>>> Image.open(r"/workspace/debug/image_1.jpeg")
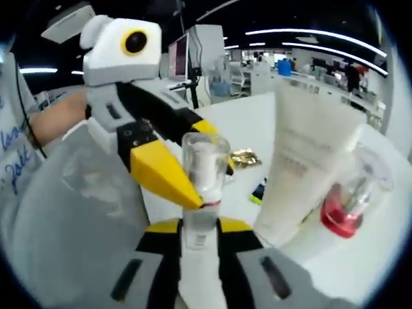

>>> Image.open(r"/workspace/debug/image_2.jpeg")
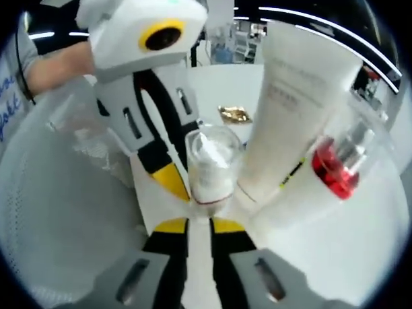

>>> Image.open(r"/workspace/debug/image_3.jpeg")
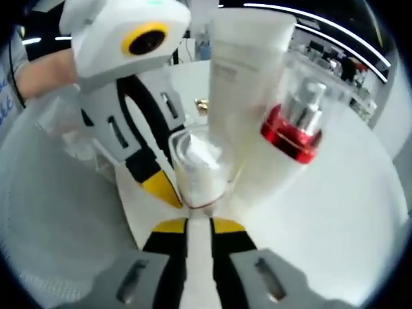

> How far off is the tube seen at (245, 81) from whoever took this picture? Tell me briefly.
7.3 centimeters or so.
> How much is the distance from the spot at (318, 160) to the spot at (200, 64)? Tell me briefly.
About 60.3 centimeters.
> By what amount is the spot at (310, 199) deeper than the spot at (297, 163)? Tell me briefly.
Roughly 10.3 centimeters.
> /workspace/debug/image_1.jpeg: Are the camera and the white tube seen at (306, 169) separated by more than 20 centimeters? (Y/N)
N
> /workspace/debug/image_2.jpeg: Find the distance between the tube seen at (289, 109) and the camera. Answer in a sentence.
I'd say 7.0 centimeters.
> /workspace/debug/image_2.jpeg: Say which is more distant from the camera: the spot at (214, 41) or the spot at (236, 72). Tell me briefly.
The spot at (214, 41).
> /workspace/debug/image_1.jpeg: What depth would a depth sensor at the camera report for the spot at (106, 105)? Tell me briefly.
Looks like 8.5 centimeters.
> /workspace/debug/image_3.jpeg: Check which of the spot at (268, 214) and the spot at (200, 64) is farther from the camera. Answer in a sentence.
The spot at (200, 64) is further.
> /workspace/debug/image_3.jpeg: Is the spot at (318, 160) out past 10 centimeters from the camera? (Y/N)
Y
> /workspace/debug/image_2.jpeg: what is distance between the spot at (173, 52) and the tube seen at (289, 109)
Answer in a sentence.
It's about 8.8 centimeters.
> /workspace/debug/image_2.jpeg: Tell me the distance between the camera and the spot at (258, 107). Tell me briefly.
Close to 9.5 centimeters.
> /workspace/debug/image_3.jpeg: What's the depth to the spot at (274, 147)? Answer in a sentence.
That's 7.2 centimeters.
